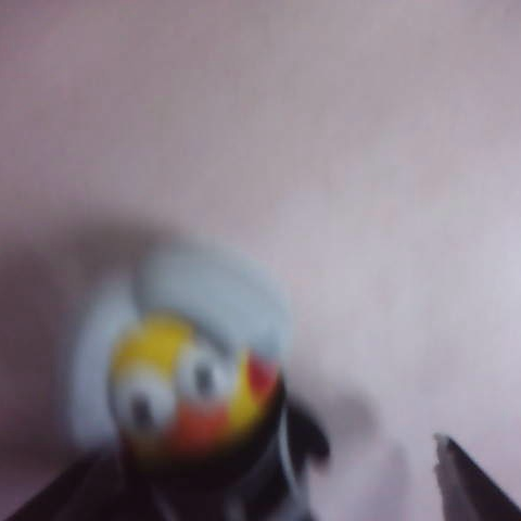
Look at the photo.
- How far left/right must the TCP travel to sit in line with the glossy black-white-yellow striped plastic doll seen at (185, 395)?
- left 0.013 meters
- What up/down adjustment of the end effector, in its own frame, centers it on the glossy black-white-yellow striped plastic doll seen at (185, 395)?
(A) down 0.020 meters
(B) up 0.020 meters
- (B) up 0.020 meters
